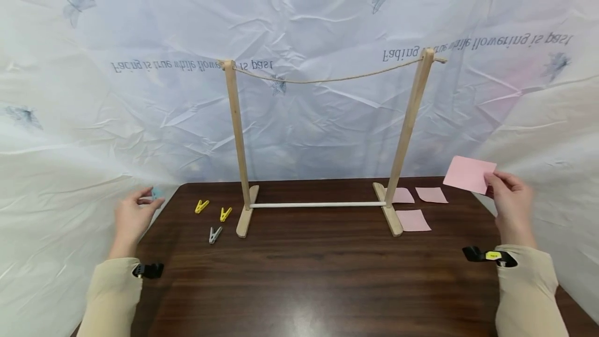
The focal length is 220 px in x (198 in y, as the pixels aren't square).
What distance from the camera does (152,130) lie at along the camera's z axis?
1.995 ft

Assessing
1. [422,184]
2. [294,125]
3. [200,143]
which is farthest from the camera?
[422,184]

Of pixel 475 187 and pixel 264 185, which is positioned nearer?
pixel 475 187

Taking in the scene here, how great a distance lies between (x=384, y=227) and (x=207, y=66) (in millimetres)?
639

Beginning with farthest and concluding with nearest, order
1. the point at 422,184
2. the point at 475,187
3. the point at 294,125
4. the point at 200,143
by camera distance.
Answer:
1. the point at 422,184
2. the point at 200,143
3. the point at 294,125
4. the point at 475,187

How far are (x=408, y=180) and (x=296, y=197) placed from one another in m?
0.404

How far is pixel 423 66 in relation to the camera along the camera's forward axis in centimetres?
38.1

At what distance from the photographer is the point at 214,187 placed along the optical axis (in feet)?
2.792

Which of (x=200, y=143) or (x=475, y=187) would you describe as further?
(x=200, y=143)

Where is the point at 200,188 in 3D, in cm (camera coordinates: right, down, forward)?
(-37.6, 9.4, 83.0)

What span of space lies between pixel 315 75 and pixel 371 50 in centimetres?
13.1

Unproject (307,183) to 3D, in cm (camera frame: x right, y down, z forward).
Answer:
(3.3, 6.7, 80.3)

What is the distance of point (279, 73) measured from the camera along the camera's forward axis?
0.473 metres

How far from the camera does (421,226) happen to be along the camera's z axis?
586mm

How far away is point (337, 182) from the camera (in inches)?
31.94

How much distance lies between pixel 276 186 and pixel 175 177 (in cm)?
36.1

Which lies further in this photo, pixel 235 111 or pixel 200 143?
pixel 200 143

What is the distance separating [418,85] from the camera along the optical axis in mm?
402

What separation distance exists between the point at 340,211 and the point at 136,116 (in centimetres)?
64.0

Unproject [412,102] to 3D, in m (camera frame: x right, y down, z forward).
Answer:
(0.223, -0.141, 0.425)

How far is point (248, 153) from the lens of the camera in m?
0.662

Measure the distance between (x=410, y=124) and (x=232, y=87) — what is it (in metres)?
0.375

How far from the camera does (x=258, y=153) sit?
0.668 m
